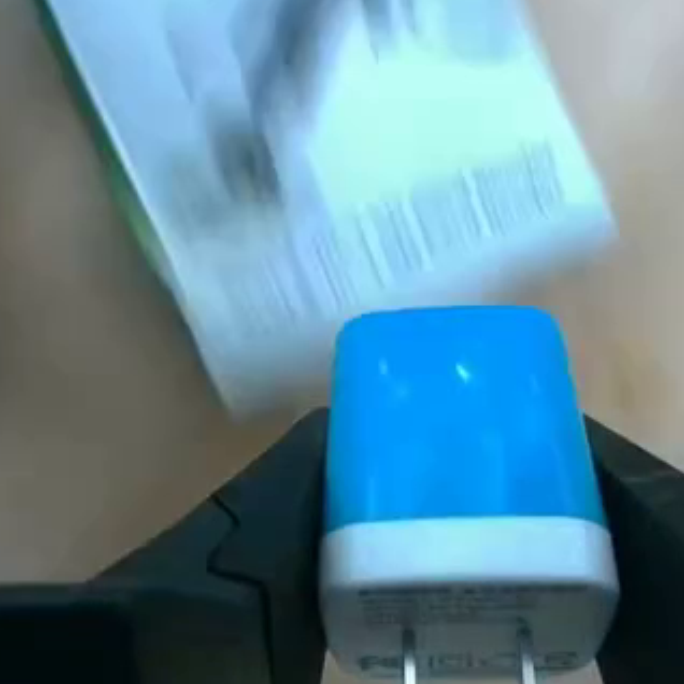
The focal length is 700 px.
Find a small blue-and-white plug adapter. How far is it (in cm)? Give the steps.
Pixel: (467, 543)
Opposite edges: (326, 505), (599, 500)
Span in pixels = sqrt((599 - 326)^2 + (505 - 500)^2) = 273 px
Real span ≈ 3.0 cm
Depth = focal length * real span / span in pixels = 700 * 3.0 / 273 = 7.7 cm
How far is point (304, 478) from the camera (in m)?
0.080
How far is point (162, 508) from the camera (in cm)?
14.8
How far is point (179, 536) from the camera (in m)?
0.066
